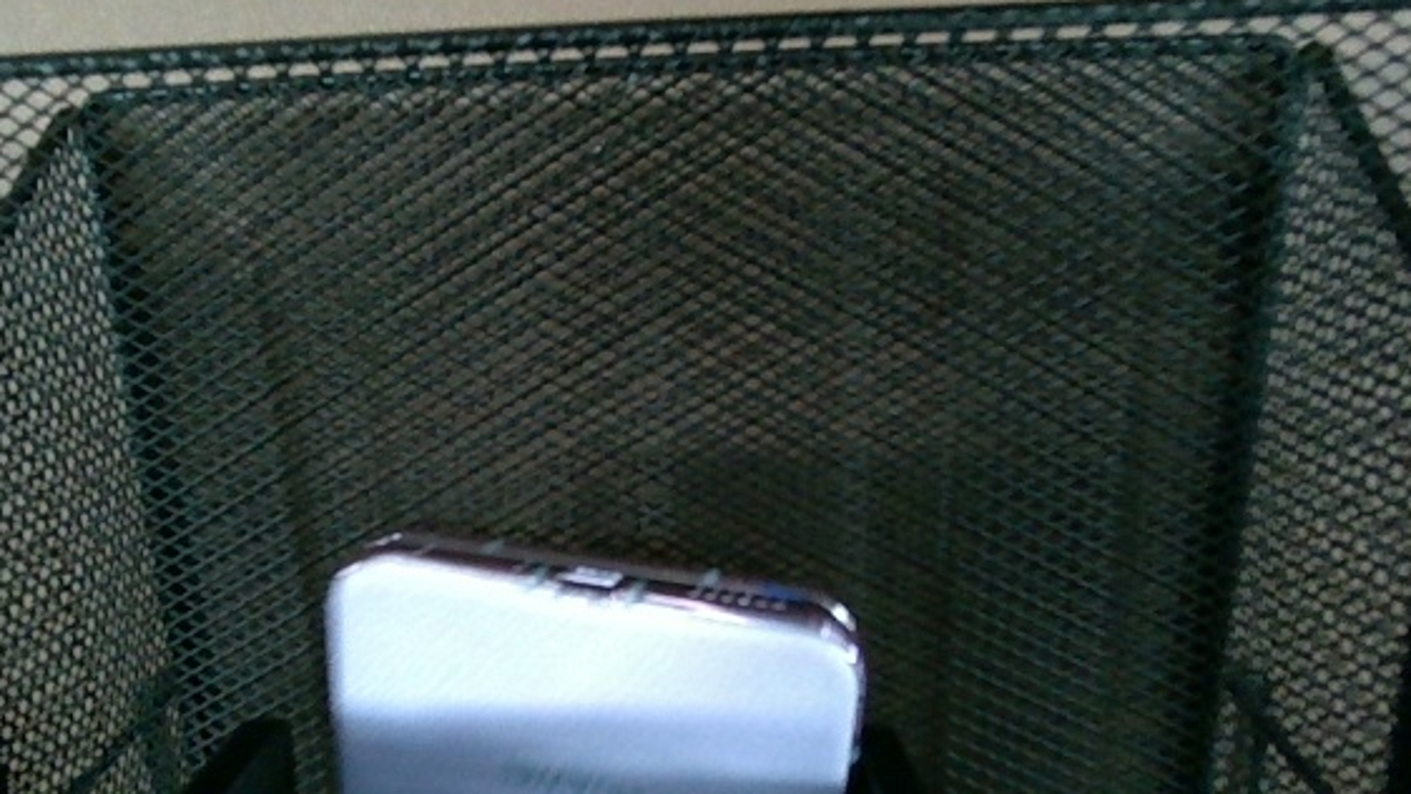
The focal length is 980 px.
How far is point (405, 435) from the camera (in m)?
0.21
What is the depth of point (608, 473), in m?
0.21
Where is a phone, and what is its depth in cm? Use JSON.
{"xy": [586, 785], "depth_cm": 13.1}
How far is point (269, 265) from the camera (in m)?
0.21
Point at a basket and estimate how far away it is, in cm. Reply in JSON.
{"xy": [661, 244], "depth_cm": 20.0}
